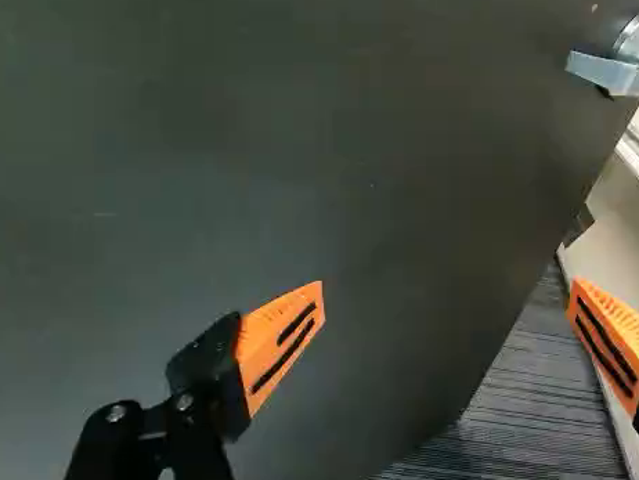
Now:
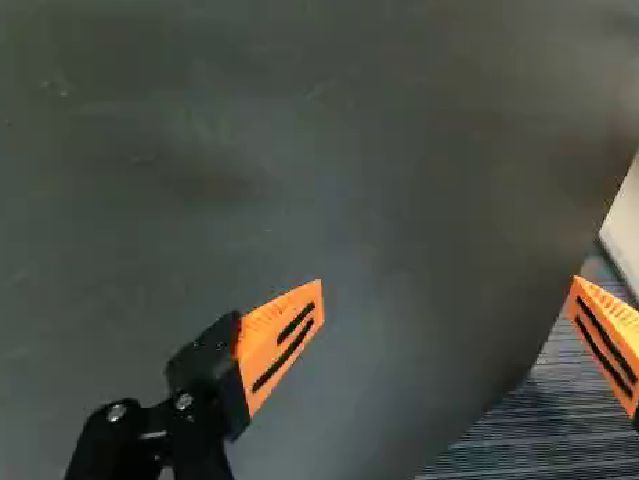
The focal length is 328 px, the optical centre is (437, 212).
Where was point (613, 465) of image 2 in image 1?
out of view
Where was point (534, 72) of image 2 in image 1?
[421, 64]
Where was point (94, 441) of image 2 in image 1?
on the gripper
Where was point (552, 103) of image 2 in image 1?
[459, 116]
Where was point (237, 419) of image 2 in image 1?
on the gripper
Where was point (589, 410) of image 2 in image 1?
out of view
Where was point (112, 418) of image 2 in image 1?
on the gripper
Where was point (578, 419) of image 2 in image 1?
out of view
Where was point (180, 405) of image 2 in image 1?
on the gripper
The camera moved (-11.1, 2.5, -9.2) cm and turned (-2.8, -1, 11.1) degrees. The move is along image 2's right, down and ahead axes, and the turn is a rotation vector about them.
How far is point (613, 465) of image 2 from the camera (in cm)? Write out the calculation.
In image 1: out of view, so can't triangulate
Estimated depth ≈ 86.1 cm
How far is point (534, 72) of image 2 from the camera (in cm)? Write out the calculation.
In image 1: (421, 64)
Lens distortion: small
Without the rotation = (421, 64) rotated by (2.8, 1, -11.1) degrees = (396, 50)
Parallax in x = 396 − 534 = -138 px
Pixels from centre = 396 − 437 = -41 px
Depth = (focal length × move right − pixels from centre × move ahead) ÷ parallax = (328 × (-11.1) − (-41) × (-9.2)) ÷ (-138) = (-3640.8 − 377.2) ÷ (-138) = -4018 ÷ (-138) = 29.1 cm
